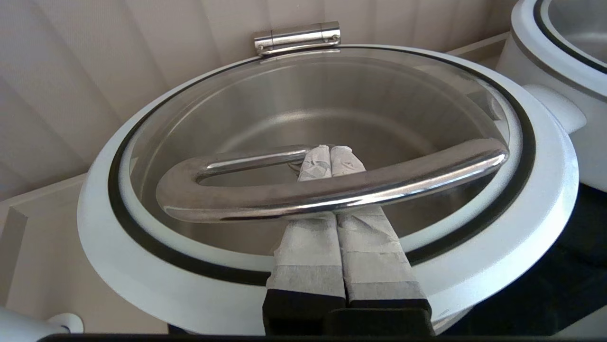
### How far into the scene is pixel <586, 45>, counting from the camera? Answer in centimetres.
43.8 cm

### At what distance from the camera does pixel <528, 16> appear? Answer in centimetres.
32.8 cm

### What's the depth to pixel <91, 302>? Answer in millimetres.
326 mm

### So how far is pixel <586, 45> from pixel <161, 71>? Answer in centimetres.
59.3 cm

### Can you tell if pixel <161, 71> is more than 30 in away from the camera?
no

